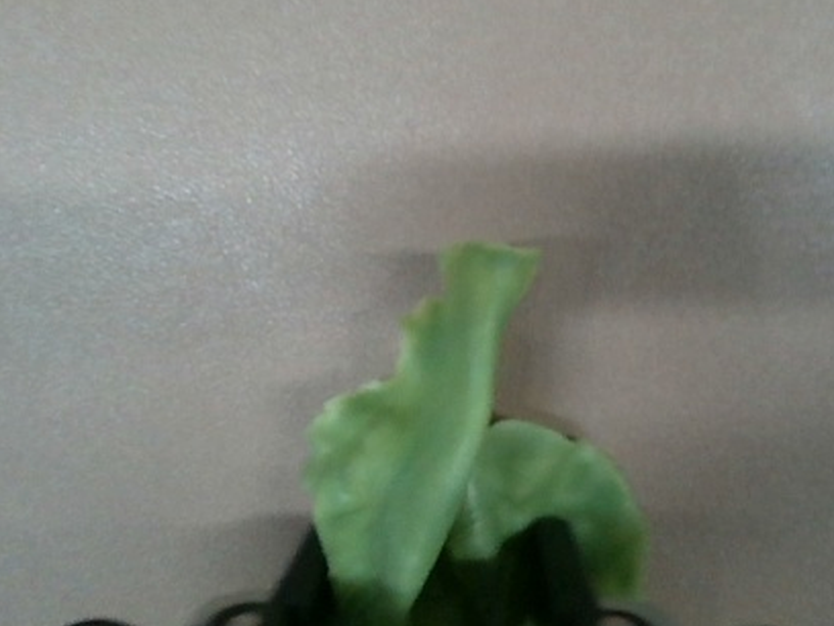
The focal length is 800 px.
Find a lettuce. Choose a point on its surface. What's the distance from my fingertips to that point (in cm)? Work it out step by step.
Where the fingertips would meet: pixel (443, 582), depth ≈ 16.4 cm
Lettuce: pixel (426, 487), depth ≈ 12.5 cm
Ahead = object depth - fingertip depth = 12.5 - 16.4 = -3.9 cm
Right of the fingertips ≈ 0.0 cm
Down from the fingertips ≈ -3.0 cm
Straight-line distance = √(ahead² + right² + down²) = √((-3.9)² + 0.0² + (-3.0)²) = 4.9 cm
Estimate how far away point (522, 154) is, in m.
0.147
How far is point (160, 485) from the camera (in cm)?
15.4
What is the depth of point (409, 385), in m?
0.131
